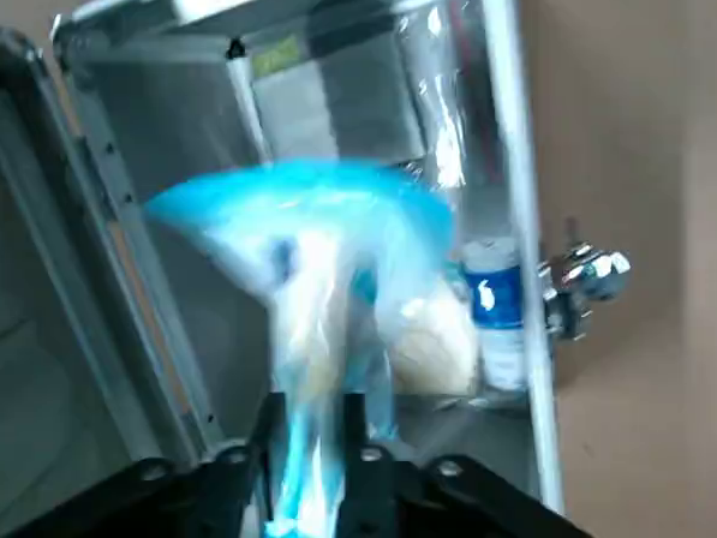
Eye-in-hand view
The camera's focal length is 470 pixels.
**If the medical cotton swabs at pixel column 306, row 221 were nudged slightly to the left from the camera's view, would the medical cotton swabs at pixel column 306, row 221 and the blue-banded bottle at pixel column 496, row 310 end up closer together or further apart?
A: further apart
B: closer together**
A

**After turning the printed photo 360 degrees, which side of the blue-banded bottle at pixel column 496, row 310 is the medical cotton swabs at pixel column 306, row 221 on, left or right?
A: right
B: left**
B

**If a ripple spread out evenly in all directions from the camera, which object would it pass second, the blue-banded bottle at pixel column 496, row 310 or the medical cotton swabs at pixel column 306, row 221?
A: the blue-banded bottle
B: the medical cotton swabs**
A

